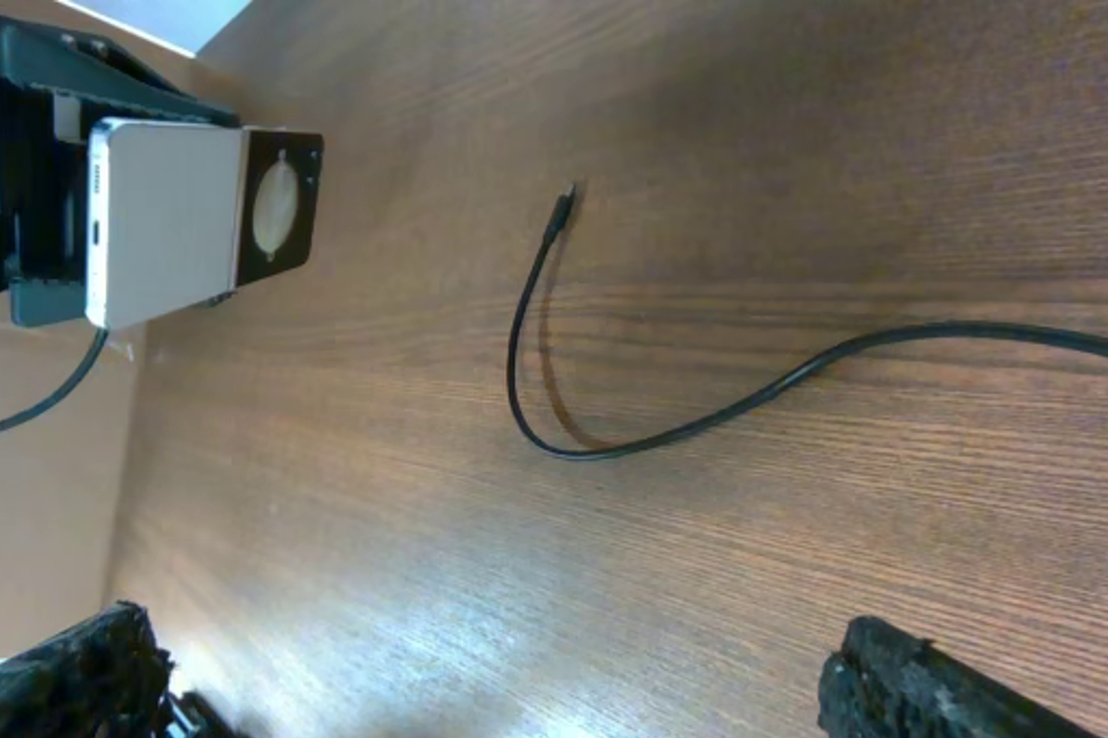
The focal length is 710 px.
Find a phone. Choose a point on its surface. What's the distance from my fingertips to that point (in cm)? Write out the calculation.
Where the fingertips would meet: at (500, 645), depth ≈ 9.5 cm
Phone: at (202, 187), depth ≈ 27.5 cm
Forward = object depth - fingertip depth = 27.5 - 9.5 = 18.0 cm
Right of the fingertips ≈ -11.8 cm
Down from the fingertips ≈ -11.4 cm
Straight-line distance = sqrt(forward^2 + right^2 + down^2) = sqrt(18.0^2 + (-11.8)^2 + (-11.4)^2) = 24.4 cm
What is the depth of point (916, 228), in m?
0.24
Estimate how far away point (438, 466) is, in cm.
42.5
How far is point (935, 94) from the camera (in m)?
0.24
